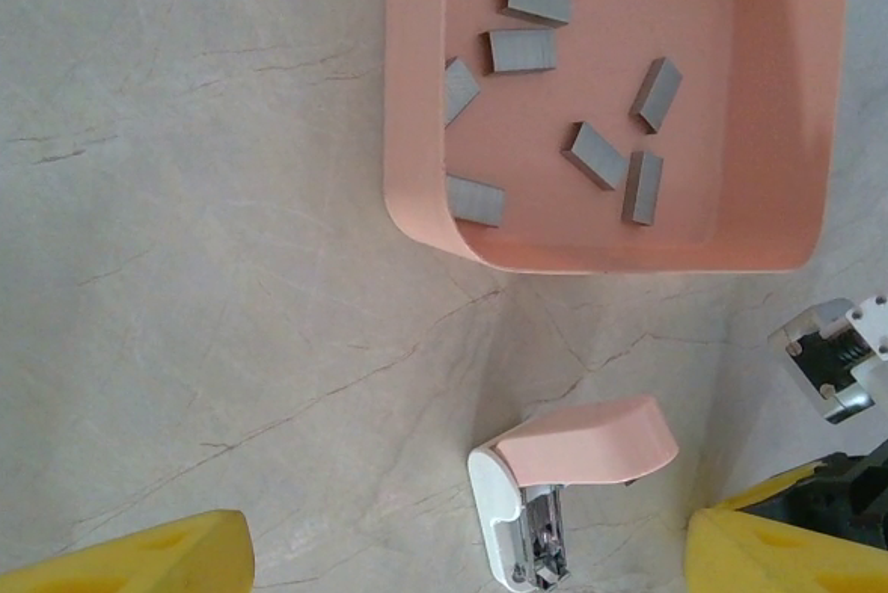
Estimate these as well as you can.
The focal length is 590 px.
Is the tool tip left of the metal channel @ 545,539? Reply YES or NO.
YES
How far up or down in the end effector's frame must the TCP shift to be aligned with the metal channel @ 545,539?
Move 3.4 inches down.
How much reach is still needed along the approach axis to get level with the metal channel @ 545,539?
Around 3.2 inches forward.
